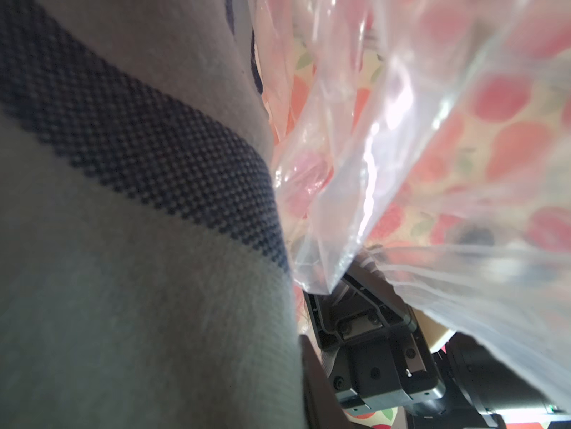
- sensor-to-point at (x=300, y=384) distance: 68 mm.
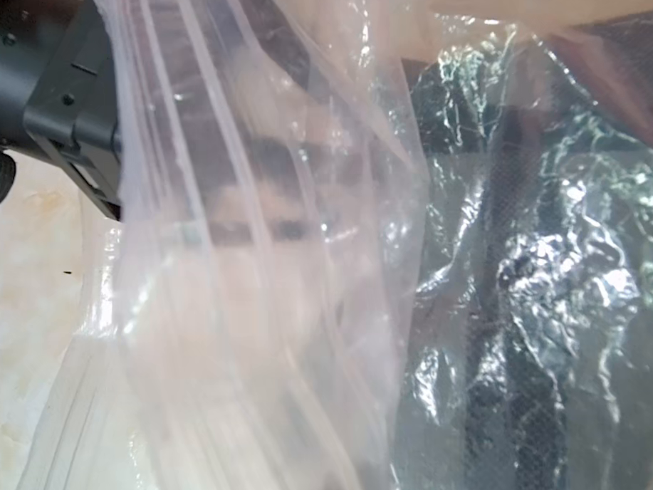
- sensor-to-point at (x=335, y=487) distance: 97 mm.
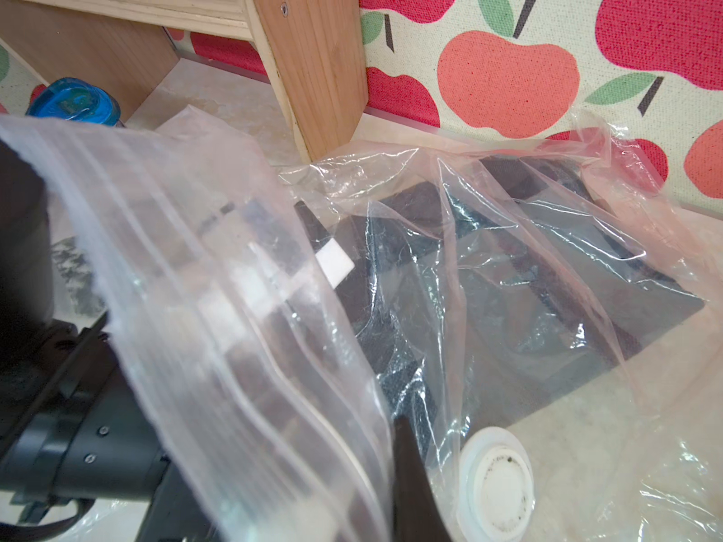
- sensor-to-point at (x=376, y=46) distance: 442 mm.
